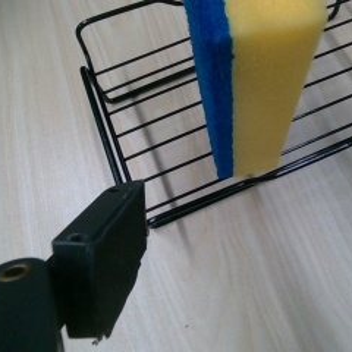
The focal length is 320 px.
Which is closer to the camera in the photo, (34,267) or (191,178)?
(34,267)

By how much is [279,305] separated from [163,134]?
0.141 m

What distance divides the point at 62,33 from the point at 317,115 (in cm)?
23.3

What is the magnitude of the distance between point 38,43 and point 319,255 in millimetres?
291

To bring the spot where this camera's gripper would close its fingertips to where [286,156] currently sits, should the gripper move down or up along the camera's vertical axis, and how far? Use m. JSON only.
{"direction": "up", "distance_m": 0.020}

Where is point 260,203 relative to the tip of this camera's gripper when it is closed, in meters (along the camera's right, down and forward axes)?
(0.030, 0.011, 0.095)

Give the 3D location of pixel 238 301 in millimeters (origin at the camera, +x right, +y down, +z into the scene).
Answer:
(37, 75, 187)

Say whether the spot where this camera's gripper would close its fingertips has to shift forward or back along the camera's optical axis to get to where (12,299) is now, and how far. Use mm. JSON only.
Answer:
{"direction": "back", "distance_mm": 50}

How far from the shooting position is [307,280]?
0.182 metres

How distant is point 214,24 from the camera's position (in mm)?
80

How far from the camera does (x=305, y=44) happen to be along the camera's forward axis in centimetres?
8.5

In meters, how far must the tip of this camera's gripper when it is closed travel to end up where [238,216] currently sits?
0.099

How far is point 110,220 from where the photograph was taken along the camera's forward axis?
78mm

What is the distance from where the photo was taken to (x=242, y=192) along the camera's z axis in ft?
0.690

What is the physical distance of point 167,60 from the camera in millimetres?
264

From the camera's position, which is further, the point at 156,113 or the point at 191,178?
the point at 156,113

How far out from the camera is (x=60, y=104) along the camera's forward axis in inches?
10.63

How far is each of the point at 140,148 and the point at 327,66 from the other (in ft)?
0.516

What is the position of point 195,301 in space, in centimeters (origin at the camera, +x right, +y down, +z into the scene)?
(1.2, 7.6, 19.2)

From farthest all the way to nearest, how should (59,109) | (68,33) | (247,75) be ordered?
(68,33) → (59,109) → (247,75)

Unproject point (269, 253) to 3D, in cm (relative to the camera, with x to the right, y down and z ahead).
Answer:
(5.8, 4.8, 19.2)

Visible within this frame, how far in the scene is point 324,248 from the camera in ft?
0.609

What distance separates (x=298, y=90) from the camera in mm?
106

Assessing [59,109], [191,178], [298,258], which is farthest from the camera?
[59,109]

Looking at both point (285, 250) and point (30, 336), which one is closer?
point (30, 336)

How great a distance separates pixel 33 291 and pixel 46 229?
181mm
